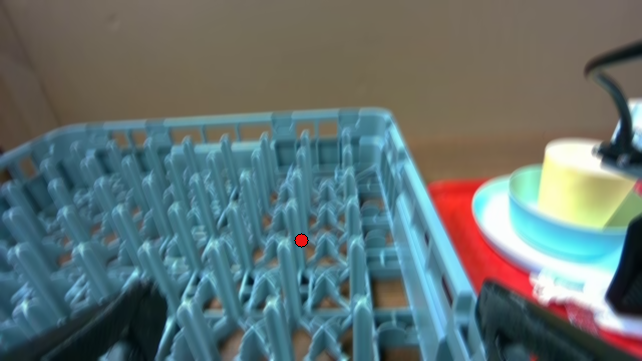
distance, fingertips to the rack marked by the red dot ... 8 inches
